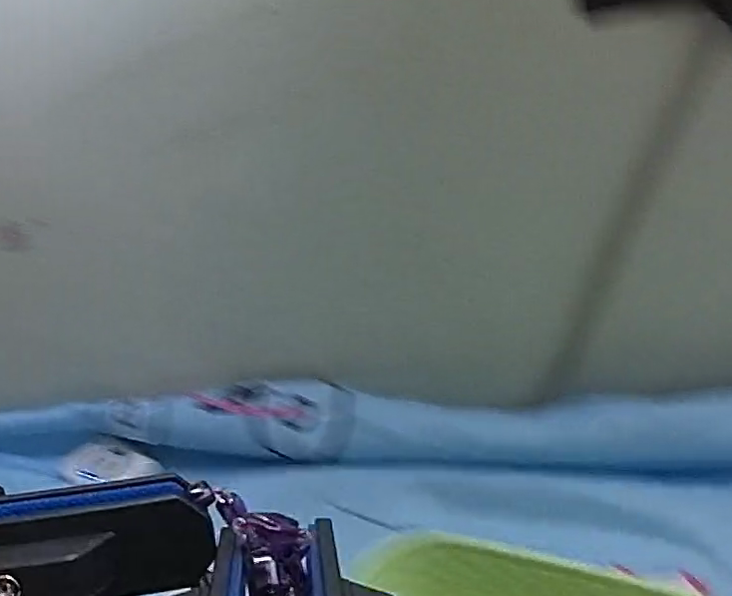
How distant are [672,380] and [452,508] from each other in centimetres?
14.8

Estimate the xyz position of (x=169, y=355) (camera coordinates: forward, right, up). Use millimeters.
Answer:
(430, -143, -41)

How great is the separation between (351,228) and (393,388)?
10.9cm

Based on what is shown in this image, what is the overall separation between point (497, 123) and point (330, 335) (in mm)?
167

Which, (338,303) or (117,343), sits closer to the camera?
(338,303)

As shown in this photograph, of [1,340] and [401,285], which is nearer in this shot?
[401,285]

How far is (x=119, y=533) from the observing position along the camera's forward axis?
96 mm

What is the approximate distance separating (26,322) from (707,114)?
0.508 metres

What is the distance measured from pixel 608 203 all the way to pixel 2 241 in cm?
42.5

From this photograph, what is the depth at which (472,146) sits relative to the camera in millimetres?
297

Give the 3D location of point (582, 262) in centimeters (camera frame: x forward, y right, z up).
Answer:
(30.8, 11.4, 2.1)

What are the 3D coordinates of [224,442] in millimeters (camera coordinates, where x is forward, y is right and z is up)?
(399, -95, -98)

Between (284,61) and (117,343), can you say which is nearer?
(284,61)

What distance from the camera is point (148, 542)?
0.098 meters

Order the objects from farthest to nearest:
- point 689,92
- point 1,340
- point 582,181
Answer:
point 1,340 > point 582,181 > point 689,92

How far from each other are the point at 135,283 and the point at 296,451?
0.533ft

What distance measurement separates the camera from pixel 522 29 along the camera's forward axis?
26.1cm

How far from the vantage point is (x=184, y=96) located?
32.4 cm

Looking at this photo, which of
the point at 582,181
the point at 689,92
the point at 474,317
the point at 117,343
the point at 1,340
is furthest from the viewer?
the point at 1,340

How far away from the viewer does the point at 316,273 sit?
361mm

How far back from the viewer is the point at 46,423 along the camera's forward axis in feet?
1.604

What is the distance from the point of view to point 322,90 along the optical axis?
0.995ft

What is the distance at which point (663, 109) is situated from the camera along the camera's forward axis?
25.7cm
